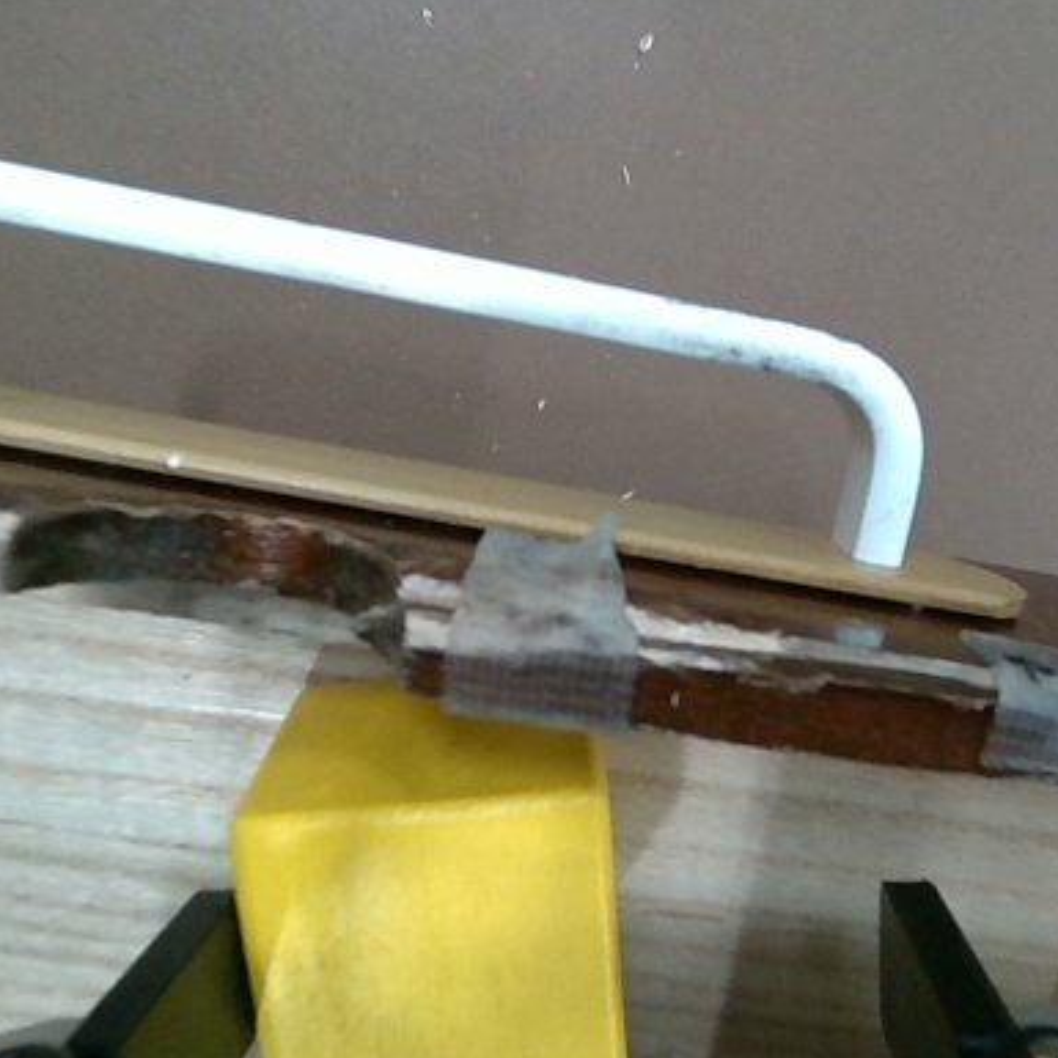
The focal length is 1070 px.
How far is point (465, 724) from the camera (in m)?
0.151
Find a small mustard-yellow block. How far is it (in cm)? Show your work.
Pixel: (443, 916)
Endpoints: (239, 921), (616, 882)
Size in pixels = sqrt((616 - 239)^2 + (921 - 882)^2) = 379 px
Real size: about 4.8 cm
Depth = focal length * real size / size in pixels = 1070 * 4.8 / 379 = 13.6 cm
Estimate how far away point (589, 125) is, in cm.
27.3
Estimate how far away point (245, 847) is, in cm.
13.1
